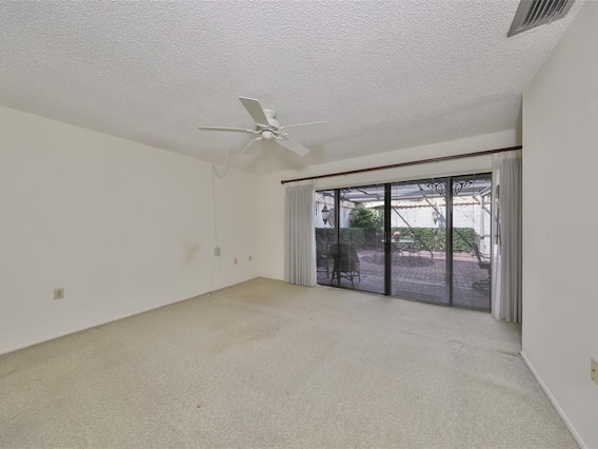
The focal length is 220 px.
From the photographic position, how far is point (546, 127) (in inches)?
58.4

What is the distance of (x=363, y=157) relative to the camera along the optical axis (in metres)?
3.73

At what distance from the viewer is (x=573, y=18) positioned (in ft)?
4.02

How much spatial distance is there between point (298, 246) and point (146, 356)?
2733 mm

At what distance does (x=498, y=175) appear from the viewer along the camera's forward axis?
265cm

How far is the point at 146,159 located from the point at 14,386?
2547 mm

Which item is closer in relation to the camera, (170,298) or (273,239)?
(170,298)

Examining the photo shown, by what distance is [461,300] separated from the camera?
3070 mm

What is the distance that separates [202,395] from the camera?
1.58 m

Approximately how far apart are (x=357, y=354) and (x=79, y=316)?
3.06 m

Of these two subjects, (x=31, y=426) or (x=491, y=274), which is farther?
(x=491, y=274)

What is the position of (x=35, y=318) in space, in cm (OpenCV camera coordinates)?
(-265, 95, 232)

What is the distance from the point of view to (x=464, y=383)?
1.63 meters

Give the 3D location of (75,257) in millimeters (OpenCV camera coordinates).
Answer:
(-2494, 369, 2564)

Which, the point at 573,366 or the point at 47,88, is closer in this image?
the point at 573,366

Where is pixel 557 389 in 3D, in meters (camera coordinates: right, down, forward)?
(1.63, 1.03, 1.37)

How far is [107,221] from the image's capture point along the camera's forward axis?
2803 millimetres

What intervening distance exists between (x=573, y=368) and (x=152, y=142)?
441cm

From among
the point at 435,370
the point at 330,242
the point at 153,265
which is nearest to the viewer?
the point at 435,370

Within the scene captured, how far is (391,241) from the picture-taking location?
11.6 ft

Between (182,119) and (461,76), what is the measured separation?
8.54 ft

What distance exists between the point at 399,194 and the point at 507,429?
279 centimetres

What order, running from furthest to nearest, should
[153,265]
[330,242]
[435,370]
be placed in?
[330,242] → [153,265] → [435,370]
